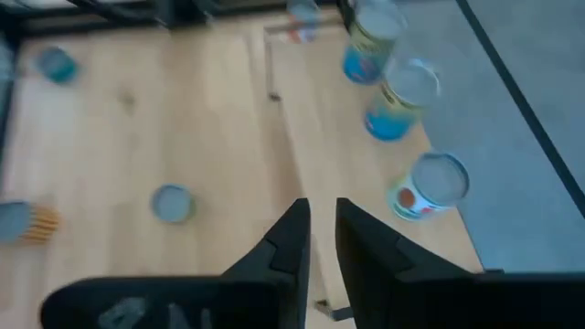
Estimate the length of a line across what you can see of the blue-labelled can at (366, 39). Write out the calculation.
True size ≈ 6.1 cm
Endpoints: (350, 31), (390, 51)
Size in pixels = √((390 − 350)² + (51 − 31)²) = 45 px
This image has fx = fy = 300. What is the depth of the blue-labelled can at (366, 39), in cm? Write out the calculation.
Distance from the camera = focal length × true size ÷ size in pixels = 300 × 6.1 ÷ 45 = 40.7 cm
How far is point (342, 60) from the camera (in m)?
0.474
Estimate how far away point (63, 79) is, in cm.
60.6
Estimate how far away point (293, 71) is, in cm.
46.4
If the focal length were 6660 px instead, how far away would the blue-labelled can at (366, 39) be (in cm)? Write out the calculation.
Distance from the camera = focal length × true size ÷ size in pixels = 6660 × 6.1 ÷ 45 = 902.8 cm
